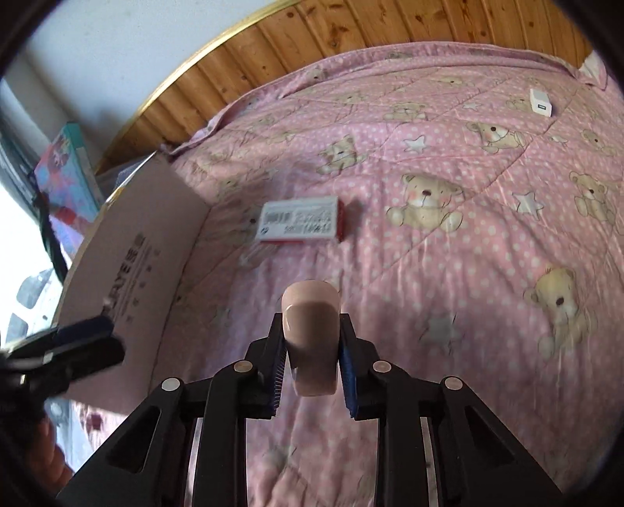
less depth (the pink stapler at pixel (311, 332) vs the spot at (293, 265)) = The pink stapler at pixel (311, 332).
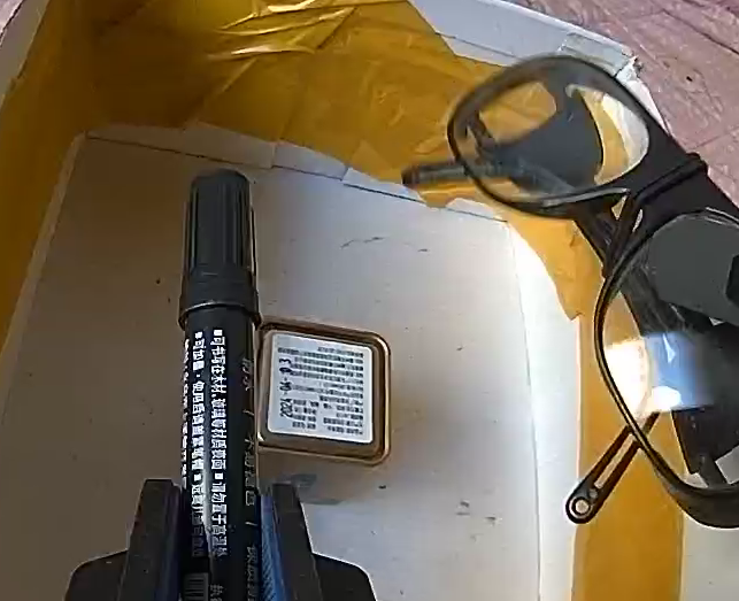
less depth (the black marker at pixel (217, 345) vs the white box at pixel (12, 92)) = The black marker.
